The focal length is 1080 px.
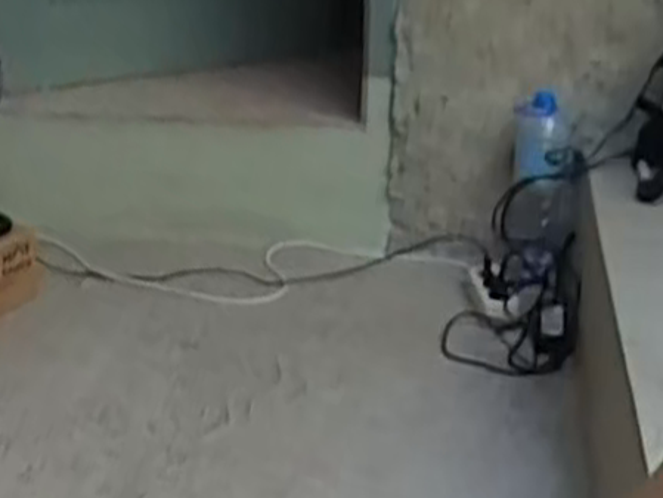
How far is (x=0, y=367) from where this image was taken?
57.35 inches

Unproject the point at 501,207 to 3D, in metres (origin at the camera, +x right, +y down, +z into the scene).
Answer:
(0.294, -0.072, 1.913)

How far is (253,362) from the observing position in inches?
61.97

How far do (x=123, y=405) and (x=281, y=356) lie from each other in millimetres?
256

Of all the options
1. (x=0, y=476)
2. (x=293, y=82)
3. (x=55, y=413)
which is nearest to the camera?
(x=0, y=476)

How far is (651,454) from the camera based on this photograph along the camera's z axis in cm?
112.7

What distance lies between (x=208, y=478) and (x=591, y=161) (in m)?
0.943

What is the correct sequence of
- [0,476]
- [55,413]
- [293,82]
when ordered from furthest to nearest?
[293,82], [55,413], [0,476]

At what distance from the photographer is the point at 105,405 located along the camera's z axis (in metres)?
1.461

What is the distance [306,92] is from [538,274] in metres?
0.502

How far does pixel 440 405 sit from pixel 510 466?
208 mm

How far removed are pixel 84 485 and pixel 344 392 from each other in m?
0.419

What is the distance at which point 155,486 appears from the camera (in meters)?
1.301

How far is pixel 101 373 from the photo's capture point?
5.002 ft

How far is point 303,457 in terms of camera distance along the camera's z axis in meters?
1.344

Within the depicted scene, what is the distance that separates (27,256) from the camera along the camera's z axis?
1626 mm

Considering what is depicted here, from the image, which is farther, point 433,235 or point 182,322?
point 433,235

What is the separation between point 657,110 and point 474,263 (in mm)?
409

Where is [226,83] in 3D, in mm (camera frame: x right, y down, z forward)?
(-190, -299, 1949)

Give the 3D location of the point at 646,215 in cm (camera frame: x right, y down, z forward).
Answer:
(45.1, -4.9, 160.2)

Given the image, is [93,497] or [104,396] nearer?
[93,497]

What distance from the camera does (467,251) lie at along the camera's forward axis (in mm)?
1893

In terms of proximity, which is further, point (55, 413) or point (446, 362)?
point (446, 362)
